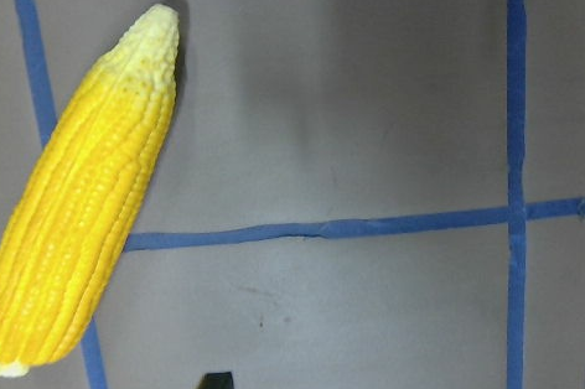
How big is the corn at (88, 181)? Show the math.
True size ≈ 19.9 cm
Endpoints: (3, 375), (167, 6)
Size in pixels = √((167 - 3)² + (375 - 6)²) = 404 px
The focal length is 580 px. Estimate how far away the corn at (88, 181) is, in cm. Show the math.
Distance from the camera = focal length × true size / size in pixels = 580 × 19.9 / 404 = 28.6 cm
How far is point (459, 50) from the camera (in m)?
0.304
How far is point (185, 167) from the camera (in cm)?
31.2
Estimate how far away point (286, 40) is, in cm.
29.6
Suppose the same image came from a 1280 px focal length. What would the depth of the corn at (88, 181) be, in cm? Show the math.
Distance from the camera = focal length × true size / size in pixels = 1280 × 19.9 / 404 = 63.0 cm
